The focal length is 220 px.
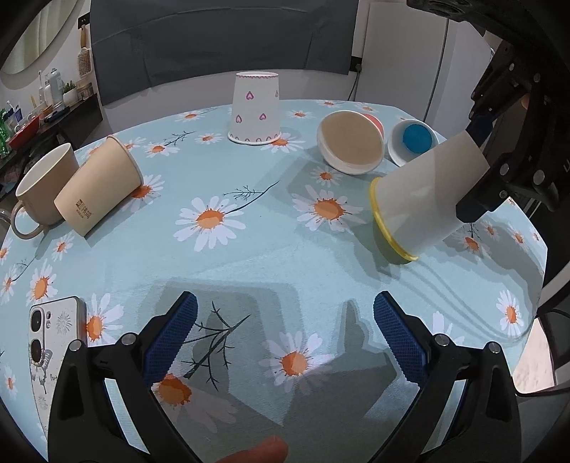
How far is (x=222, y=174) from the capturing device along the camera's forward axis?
219mm

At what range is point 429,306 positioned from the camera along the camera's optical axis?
13.5cm

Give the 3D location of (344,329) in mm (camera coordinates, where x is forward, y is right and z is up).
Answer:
(124, 37, -61)

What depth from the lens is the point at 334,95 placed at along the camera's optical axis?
938mm

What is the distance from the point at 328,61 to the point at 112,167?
3.426 ft

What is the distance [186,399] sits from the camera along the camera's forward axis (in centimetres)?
8.7

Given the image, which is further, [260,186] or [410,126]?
[410,126]

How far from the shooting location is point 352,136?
215 mm

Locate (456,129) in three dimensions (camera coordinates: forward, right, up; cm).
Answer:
(68.1, 77.8, 46.6)

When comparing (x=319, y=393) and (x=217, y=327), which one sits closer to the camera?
(x=319, y=393)

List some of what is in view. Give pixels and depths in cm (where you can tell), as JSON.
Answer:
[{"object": "heart-patterned cup", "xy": [255, 108], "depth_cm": 23.2}, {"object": "phone", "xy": [53, 342]}, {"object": "mug", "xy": [39, 185]}, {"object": "beige cup", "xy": [97, 188], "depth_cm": 13.8}]

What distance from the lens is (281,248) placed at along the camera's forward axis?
6.40 inches

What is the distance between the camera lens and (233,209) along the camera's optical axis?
0.606 feet

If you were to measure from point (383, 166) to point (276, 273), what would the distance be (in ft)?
0.68

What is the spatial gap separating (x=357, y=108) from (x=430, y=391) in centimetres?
53.7

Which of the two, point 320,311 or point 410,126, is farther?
point 410,126

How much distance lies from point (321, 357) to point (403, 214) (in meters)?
0.10

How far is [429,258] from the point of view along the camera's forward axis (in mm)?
165
